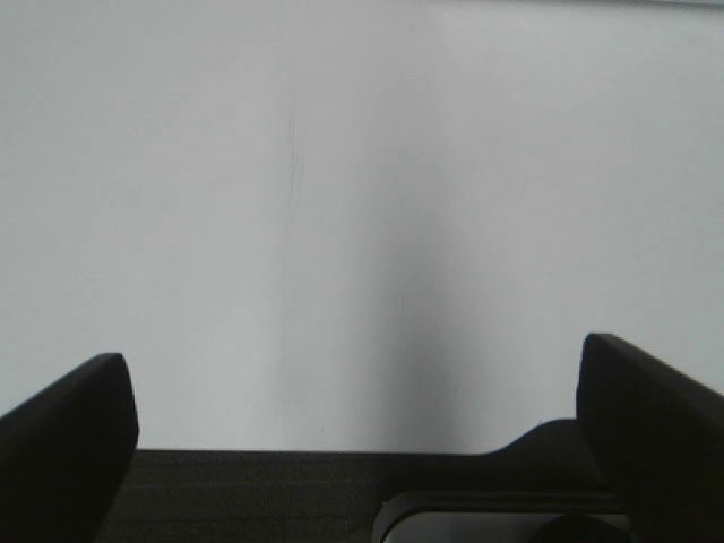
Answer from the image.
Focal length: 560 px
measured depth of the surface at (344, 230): 39.9 cm
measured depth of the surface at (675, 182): 41.5 cm
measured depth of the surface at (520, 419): 37.1 cm
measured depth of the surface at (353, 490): 36.1 cm
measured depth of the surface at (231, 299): 38.4 cm
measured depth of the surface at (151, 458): 36.1 cm
